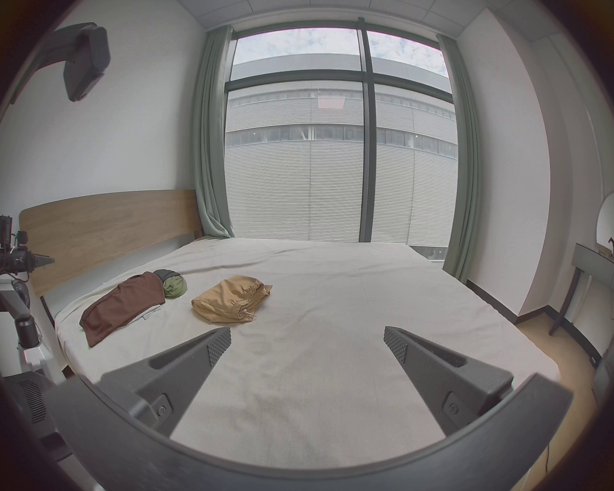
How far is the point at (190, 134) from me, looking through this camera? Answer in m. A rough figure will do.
around 1.2 m

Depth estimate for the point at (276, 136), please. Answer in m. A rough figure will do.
around 1.3 m

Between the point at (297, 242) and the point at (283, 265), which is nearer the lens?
the point at (283, 265)

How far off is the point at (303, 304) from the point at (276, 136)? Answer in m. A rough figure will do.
around 1.5 m

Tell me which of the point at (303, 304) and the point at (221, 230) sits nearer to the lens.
the point at (303, 304)

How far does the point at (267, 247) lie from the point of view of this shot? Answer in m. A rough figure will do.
around 1.2 m

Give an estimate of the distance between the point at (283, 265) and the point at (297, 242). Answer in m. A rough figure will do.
around 0.5 m

